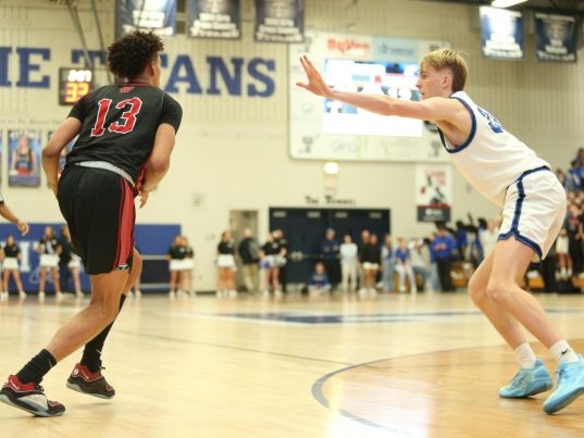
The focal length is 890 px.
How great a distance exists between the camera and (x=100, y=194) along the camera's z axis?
4.32 meters

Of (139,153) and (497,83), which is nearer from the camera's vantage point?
(139,153)

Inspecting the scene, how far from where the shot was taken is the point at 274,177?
88.4 ft

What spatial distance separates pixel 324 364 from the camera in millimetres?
6590

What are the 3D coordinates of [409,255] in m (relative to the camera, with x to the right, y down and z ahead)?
(3.52, 1.11, 26.77)

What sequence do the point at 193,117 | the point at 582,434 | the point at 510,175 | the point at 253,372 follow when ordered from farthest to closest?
the point at 193,117, the point at 253,372, the point at 510,175, the point at 582,434

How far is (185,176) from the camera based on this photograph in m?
26.1

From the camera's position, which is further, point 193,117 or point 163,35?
point 193,117

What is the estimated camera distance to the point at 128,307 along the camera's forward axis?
16733 mm

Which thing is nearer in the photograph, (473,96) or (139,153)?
(139,153)

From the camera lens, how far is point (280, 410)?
177 inches

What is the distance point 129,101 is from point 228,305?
1282 cm

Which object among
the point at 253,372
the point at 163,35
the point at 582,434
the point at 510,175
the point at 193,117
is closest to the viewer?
the point at 582,434

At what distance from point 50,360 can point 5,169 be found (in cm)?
2150

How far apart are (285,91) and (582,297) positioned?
10818 millimetres

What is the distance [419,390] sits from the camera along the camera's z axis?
5.22m

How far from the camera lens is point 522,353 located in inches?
200

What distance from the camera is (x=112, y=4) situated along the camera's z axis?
25231 millimetres

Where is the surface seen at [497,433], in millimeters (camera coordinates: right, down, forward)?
(890, 928, 3874)

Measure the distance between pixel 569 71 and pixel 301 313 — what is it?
18.9 meters

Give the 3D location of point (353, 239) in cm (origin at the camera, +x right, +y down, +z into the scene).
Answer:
(194, 65, 2803)

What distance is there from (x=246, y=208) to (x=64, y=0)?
780 centimetres

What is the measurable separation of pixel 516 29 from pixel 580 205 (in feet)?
16.4
